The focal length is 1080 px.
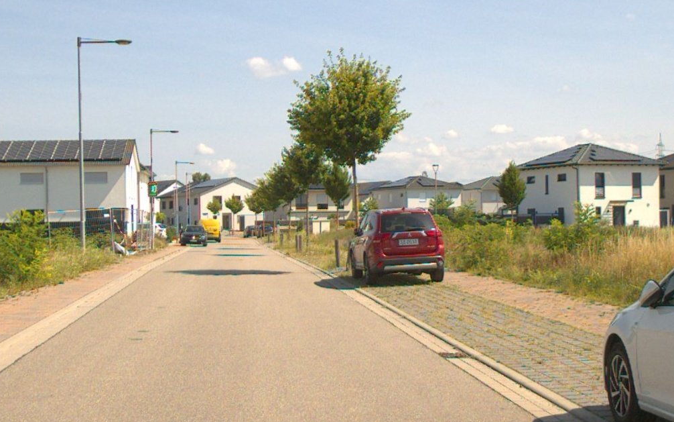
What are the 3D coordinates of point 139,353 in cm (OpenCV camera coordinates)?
(-229, 157, 1245)

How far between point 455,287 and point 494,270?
3.83 m

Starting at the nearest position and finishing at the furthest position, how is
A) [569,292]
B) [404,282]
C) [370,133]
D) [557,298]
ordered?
[557,298] < [569,292] < [404,282] < [370,133]

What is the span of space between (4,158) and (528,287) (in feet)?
203

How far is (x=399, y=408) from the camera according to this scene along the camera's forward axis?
352 inches

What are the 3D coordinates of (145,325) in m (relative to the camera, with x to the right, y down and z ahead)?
(-2.79, 1.58, 15.63)

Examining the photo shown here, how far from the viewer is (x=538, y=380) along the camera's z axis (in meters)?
10.4

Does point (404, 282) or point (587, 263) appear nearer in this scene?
point (587, 263)

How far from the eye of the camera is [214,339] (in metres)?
13.9

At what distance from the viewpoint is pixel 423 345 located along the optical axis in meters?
13.4

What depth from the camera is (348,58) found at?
31526 millimetres

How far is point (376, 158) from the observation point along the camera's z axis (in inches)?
1242

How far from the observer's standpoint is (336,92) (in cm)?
3053

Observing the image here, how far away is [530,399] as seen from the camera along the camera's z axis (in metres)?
9.55

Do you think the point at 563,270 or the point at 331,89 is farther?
the point at 331,89

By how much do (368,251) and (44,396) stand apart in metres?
16.1

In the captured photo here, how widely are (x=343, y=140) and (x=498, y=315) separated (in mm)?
14412

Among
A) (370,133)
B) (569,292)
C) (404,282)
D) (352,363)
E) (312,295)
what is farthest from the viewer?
(370,133)

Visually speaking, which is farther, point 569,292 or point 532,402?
point 569,292

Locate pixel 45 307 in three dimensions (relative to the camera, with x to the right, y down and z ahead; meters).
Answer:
(-5.01, 1.58, 18.42)

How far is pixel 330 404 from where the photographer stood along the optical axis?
29.8ft

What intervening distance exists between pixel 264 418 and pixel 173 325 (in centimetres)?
752

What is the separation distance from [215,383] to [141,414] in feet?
5.83
